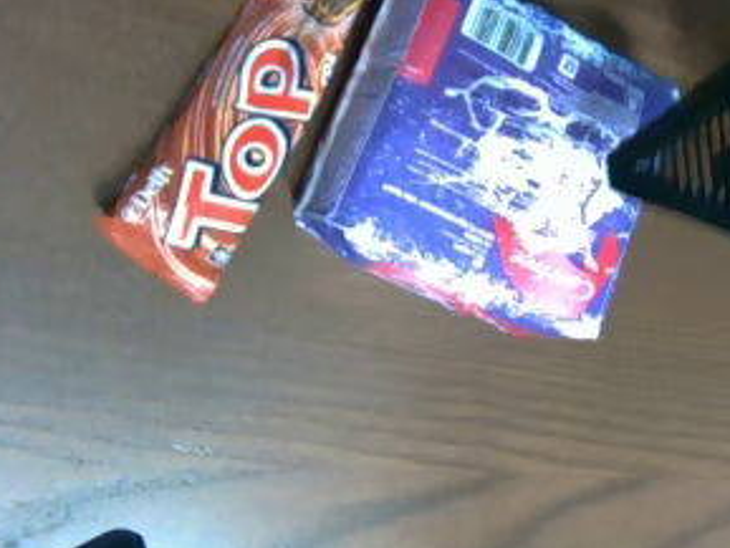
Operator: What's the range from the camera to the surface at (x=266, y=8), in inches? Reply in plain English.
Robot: From the lens, the surface at (x=266, y=8) is about 13 inches away.
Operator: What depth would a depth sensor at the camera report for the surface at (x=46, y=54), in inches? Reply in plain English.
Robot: The distance from the camera to the surface at (x=46, y=54) is 13 inches.
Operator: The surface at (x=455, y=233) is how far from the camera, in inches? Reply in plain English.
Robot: The distance from the camera to the surface at (x=455, y=233) is 12 inches.
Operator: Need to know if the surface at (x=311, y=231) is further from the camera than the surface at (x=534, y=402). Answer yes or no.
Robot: no
